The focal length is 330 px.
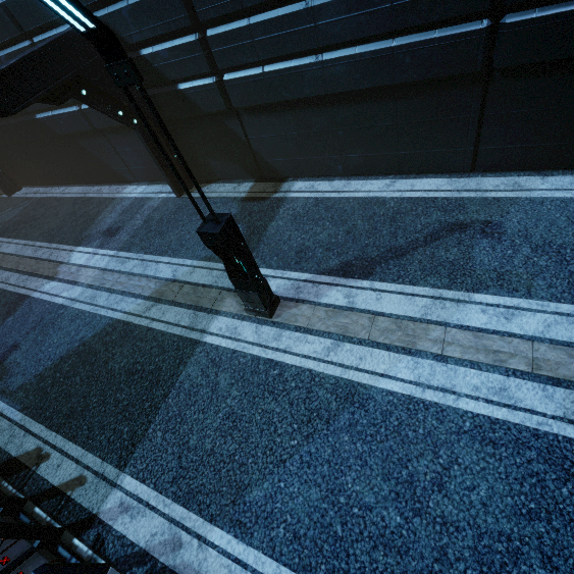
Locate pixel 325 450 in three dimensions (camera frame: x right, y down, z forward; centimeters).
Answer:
(61, 257, 503)

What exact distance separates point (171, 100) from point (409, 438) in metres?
10.3

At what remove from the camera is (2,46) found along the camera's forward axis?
10.7 m

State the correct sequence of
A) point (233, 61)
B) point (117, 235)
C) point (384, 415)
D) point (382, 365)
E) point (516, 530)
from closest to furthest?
point (516, 530)
point (384, 415)
point (382, 365)
point (233, 61)
point (117, 235)

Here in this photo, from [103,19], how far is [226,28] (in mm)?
3519

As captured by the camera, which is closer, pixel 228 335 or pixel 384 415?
pixel 384 415

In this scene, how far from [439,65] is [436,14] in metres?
0.82

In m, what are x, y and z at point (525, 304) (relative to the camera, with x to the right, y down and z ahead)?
(4.11, 0.31, 5.62)

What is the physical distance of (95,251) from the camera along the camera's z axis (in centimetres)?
1107

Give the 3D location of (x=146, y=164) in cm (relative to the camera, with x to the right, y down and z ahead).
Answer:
(-530, -459, 1248)

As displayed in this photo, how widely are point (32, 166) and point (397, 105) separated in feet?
55.4

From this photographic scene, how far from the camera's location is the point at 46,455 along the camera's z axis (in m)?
6.45

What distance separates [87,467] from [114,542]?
157 cm

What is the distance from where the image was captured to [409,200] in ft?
26.7

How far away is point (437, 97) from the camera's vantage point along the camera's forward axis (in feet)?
23.4

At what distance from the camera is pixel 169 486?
5354 mm

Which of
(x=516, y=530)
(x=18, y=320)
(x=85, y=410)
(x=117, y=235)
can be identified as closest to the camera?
(x=516, y=530)

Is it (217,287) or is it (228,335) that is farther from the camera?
(217,287)

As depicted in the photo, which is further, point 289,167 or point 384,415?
point 289,167

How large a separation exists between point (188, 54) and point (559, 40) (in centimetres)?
766

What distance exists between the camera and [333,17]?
6.60m

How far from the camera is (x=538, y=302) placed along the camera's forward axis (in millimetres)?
5582

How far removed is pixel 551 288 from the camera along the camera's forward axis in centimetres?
568
